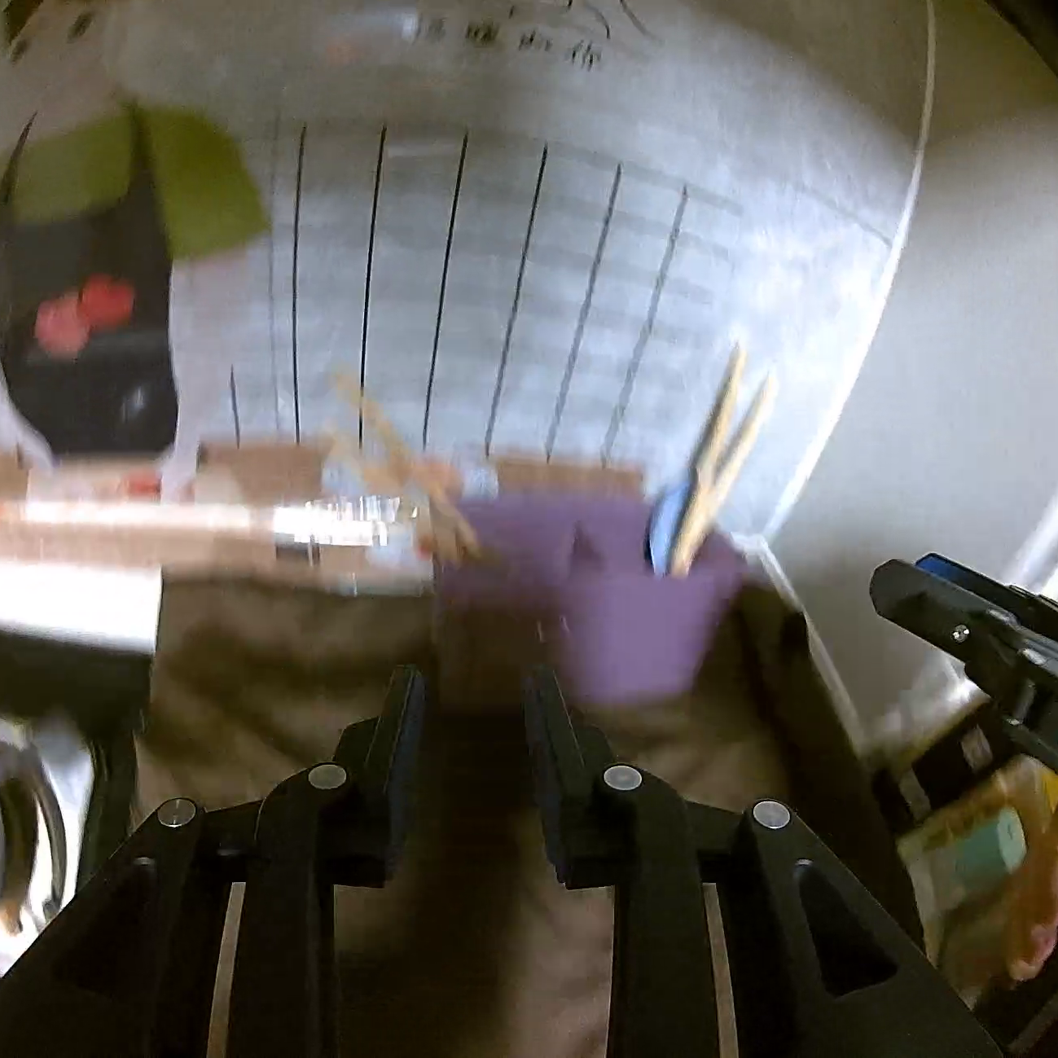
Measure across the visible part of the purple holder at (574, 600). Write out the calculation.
True size ≈ 13.5 cm
Opposite edges: (590, 496), (593, 702)
Size in pixels = √((593 - 590)² + (702 - 496)²) = 206 px
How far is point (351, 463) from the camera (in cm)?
31.3
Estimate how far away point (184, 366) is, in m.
0.250
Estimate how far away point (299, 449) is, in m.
0.301
